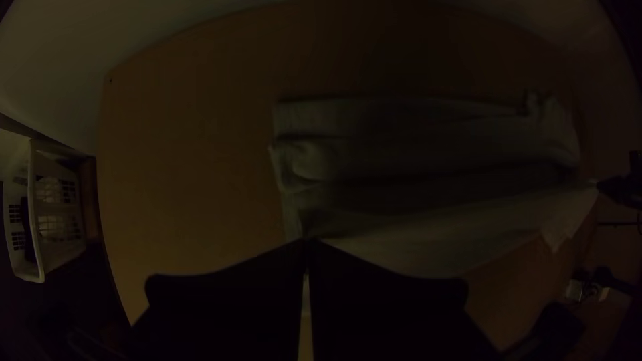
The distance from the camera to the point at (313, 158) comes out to 216 millimetres.
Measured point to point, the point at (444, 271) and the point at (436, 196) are 85 millimetres apart.
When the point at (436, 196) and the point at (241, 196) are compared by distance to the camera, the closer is the point at (436, 196).
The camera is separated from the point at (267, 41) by 266 millimetres.
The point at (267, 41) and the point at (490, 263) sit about 437 millimetres from each other.
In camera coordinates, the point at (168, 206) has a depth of 246 millimetres.
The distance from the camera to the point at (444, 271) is 208 millimetres.
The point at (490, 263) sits 234 millimetres from the camera.
